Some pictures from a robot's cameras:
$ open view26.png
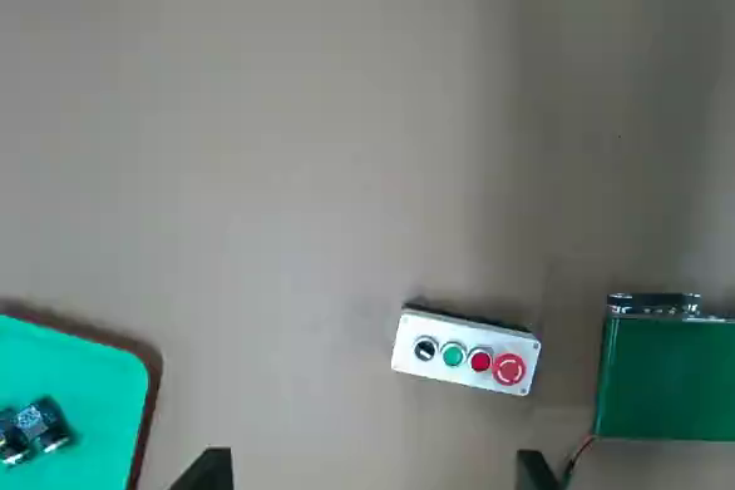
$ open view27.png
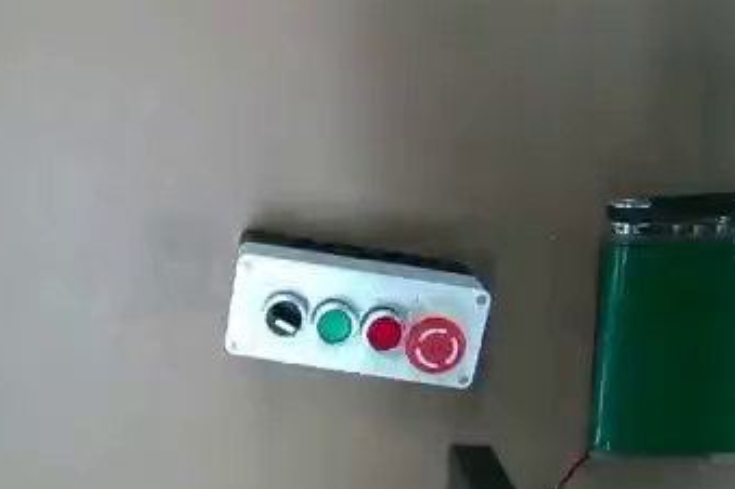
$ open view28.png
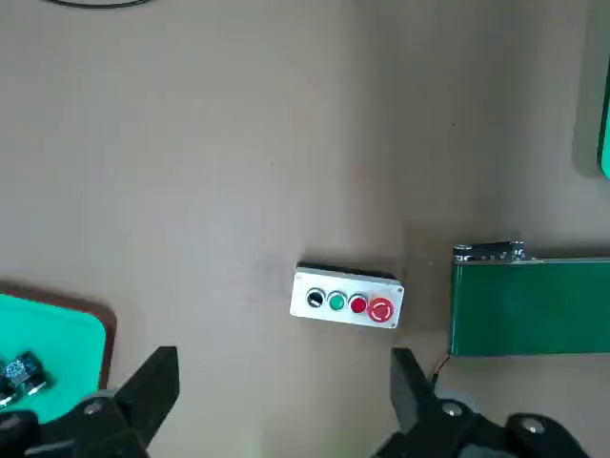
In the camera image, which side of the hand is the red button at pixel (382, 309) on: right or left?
right
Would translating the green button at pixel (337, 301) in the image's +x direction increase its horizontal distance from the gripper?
yep
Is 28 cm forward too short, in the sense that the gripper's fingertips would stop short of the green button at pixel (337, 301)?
yep
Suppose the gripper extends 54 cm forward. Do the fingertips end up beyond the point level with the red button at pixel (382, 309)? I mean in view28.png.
yep
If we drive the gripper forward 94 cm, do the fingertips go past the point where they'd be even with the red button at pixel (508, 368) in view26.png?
yep
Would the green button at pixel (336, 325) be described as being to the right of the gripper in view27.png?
yep
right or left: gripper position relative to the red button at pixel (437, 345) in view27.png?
left
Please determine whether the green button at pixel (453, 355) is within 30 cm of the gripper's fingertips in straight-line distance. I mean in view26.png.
nope
